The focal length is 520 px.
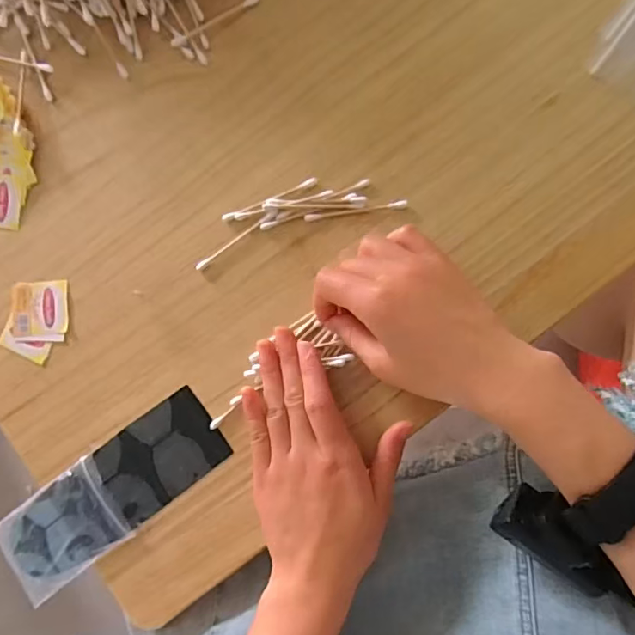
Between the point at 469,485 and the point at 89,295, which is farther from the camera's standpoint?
the point at 89,295

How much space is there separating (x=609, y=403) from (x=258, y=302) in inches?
10.08

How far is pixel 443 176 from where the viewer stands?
37.2 cm

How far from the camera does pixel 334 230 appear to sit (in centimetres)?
38.0

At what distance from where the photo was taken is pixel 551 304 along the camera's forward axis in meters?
0.35

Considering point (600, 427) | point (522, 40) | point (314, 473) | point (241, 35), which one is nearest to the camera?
point (600, 427)

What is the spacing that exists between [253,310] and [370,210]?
11.0 centimetres

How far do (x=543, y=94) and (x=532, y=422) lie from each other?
0.787 ft

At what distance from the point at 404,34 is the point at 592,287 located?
0.738 ft

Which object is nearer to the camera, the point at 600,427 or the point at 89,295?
the point at 600,427

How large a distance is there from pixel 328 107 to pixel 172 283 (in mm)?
172

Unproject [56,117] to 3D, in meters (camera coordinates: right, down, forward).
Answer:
(-0.192, -0.147, 0.430)

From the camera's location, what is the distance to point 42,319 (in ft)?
1.35

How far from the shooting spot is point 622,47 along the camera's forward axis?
0.36 meters

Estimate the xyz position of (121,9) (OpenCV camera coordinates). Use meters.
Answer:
(-0.139, -0.221, 0.419)

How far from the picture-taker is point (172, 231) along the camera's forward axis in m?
0.41

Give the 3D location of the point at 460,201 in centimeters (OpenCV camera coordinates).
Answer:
(10.2, -8.0, 36.6)

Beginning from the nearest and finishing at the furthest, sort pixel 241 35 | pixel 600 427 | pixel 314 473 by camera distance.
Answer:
1. pixel 600 427
2. pixel 314 473
3. pixel 241 35

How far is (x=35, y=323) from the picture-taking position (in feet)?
1.35

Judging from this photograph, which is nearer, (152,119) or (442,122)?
(442,122)

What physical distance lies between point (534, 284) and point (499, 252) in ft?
0.11

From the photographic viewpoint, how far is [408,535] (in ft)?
1.17

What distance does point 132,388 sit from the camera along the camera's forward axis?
39.2 centimetres
